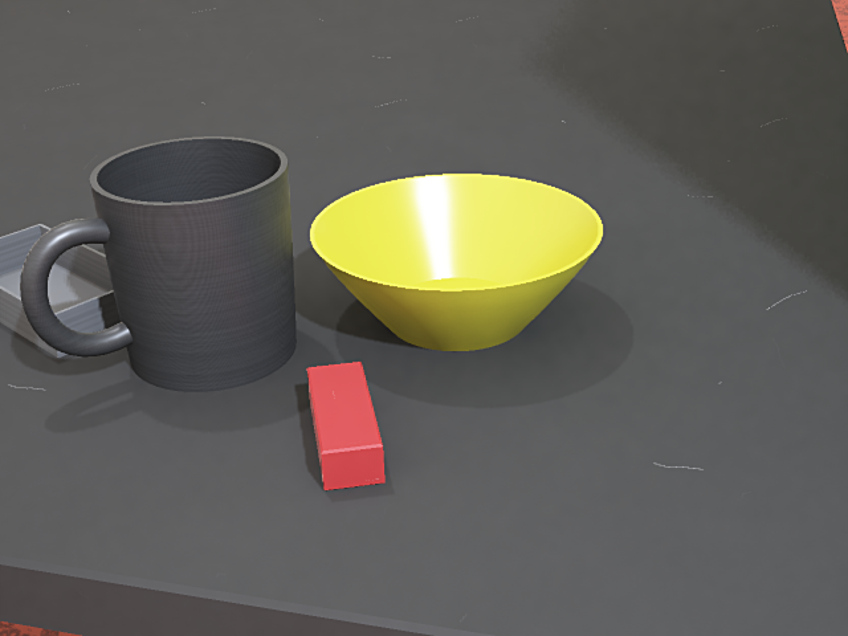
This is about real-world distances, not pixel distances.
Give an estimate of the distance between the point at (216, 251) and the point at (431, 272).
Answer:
136 millimetres
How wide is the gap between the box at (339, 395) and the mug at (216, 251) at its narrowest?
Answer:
29 millimetres
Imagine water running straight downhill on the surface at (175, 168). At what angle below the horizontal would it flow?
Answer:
88°
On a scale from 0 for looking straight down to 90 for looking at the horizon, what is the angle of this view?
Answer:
62°
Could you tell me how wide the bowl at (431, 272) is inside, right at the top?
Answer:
124 millimetres
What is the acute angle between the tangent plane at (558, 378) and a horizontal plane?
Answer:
0°
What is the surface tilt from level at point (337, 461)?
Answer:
90°
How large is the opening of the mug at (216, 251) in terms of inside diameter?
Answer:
73 millimetres
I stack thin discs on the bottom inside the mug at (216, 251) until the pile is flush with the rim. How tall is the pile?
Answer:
78 millimetres
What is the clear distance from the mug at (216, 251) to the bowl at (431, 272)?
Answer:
8 millimetres
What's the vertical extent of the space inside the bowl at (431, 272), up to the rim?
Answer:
41 millimetres
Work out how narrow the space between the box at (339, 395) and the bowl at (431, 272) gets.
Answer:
27 millimetres
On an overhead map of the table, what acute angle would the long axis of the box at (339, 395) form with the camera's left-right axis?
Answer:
80°
